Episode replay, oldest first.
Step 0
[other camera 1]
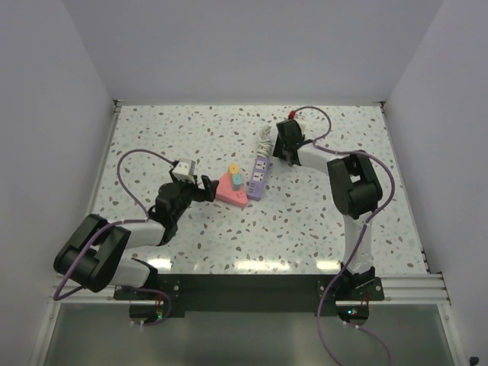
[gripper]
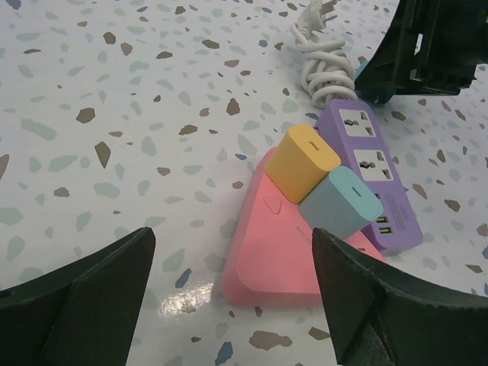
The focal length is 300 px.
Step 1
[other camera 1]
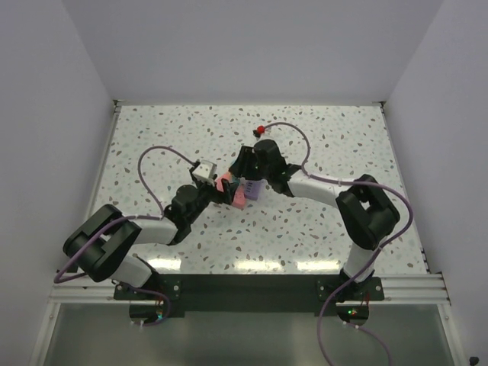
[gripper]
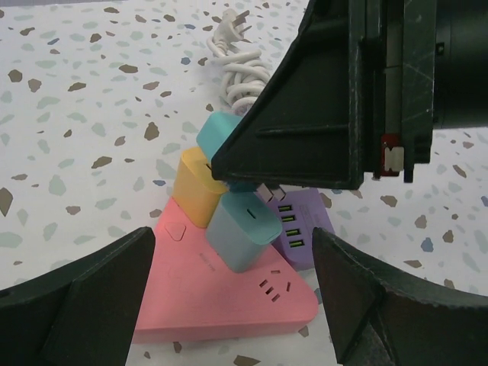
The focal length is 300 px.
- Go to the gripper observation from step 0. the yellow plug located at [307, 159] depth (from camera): 20.1 cm
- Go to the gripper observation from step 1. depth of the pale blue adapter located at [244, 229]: 17.8 cm
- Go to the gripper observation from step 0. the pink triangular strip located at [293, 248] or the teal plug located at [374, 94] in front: the pink triangular strip
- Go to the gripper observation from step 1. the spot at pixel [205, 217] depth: 20.5 cm
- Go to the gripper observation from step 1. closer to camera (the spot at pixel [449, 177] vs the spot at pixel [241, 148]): the spot at pixel [241, 148]
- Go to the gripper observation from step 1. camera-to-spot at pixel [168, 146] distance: 29.8 cm
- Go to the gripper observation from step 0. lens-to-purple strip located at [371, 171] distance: 27.1 cm
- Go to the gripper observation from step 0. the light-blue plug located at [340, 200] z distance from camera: 19.4 cm
